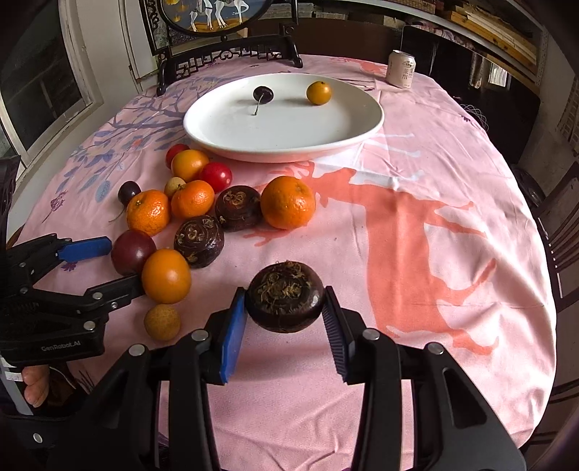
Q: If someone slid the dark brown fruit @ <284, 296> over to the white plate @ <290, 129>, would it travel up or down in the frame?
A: Up
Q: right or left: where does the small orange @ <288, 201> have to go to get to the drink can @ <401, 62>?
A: Right
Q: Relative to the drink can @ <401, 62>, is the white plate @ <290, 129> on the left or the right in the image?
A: Left
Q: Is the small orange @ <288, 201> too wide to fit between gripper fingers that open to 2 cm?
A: Yes
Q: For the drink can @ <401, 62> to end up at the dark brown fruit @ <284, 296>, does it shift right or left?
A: Left
